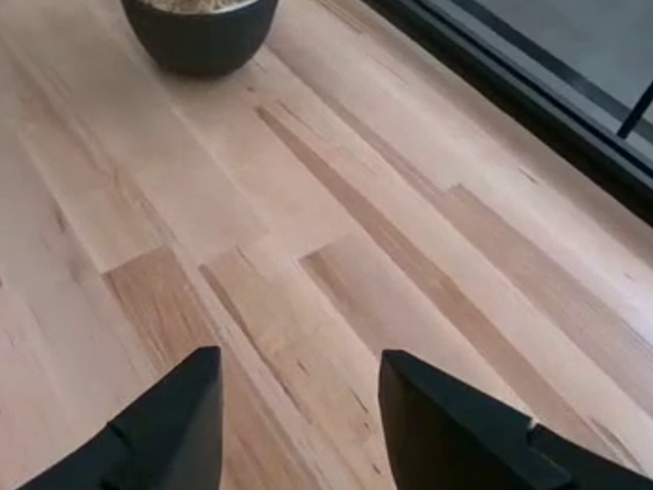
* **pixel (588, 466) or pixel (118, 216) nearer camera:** Pixel (588, 466).
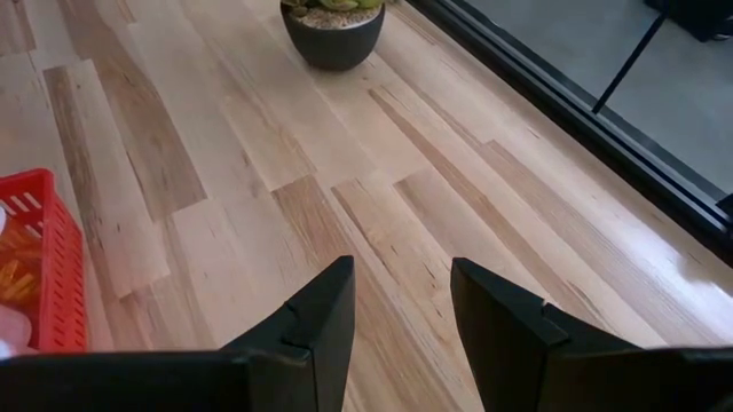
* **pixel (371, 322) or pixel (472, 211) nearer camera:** Pixel (371, 322).
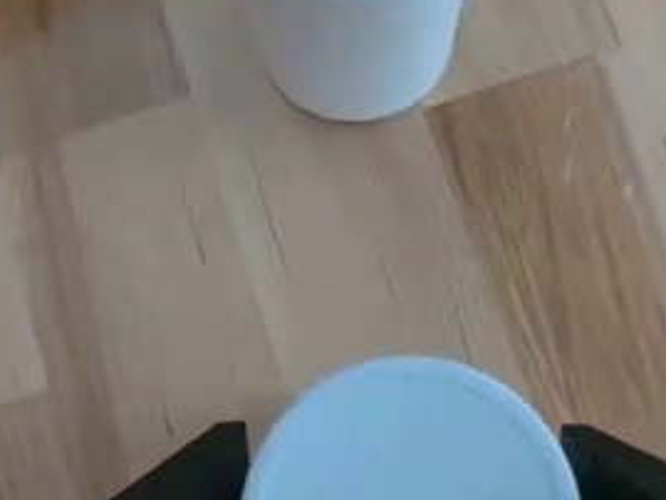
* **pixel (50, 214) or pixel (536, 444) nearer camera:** Pixel (536, 444).
